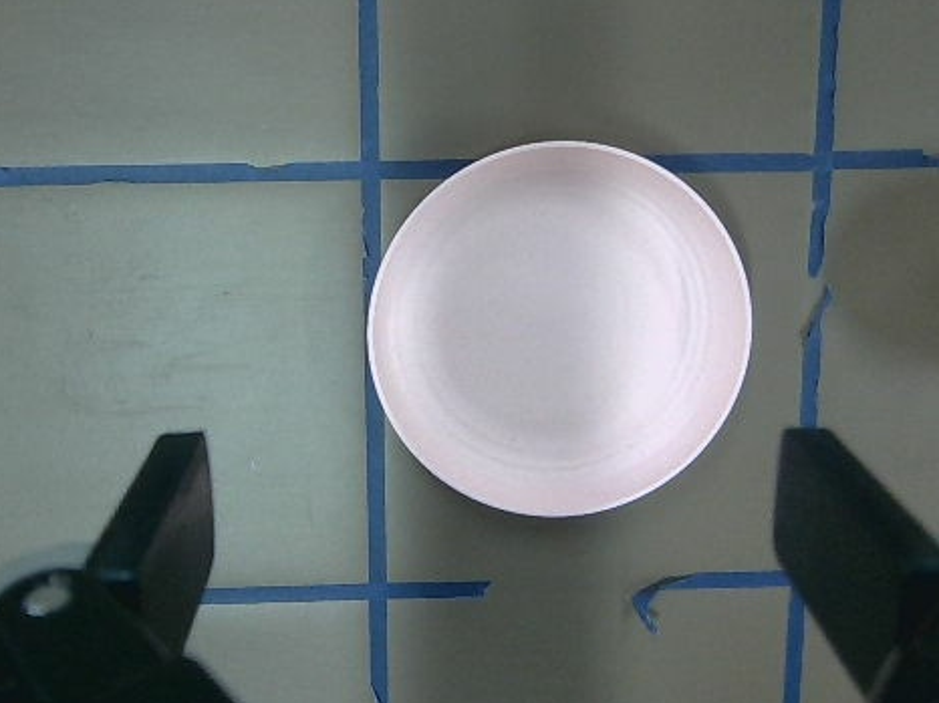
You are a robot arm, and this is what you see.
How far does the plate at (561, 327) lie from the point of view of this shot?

20.0 inches.

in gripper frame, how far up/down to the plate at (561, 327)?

Down by 3.4 inches.

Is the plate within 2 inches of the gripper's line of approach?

Nope

